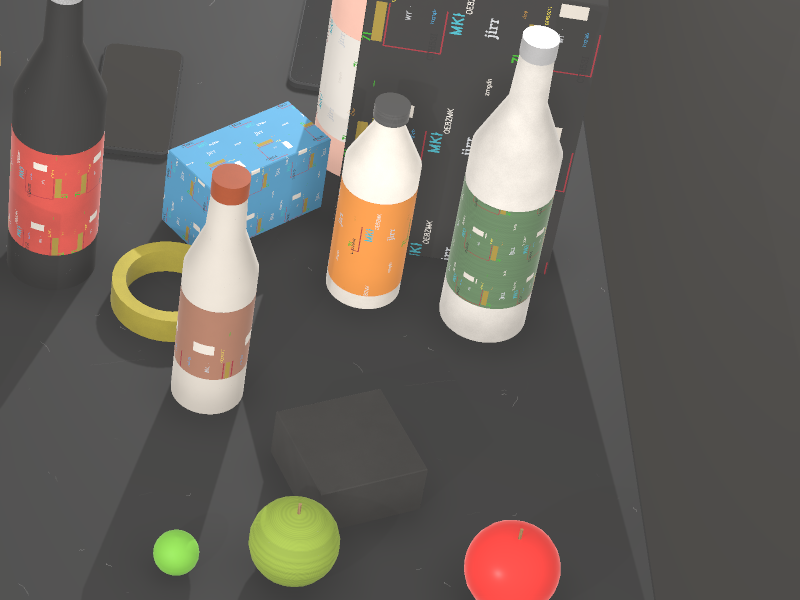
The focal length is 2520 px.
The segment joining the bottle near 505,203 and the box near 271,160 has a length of 0.23 meters.
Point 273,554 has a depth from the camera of 1.89 meters.
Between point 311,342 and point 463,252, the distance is 0.15 meters.
